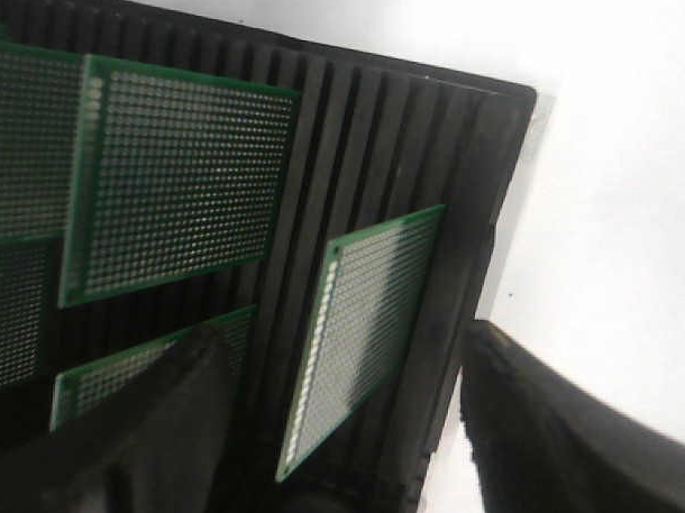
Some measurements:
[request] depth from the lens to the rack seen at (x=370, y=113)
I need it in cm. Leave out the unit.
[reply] 18.1
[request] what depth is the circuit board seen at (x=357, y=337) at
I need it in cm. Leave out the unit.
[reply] 14.9
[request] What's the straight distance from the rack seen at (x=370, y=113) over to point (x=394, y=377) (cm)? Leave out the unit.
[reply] 9.3
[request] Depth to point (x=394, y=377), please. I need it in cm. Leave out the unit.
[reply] 20.0
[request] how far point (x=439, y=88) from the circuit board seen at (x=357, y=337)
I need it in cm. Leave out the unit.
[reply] 8.7
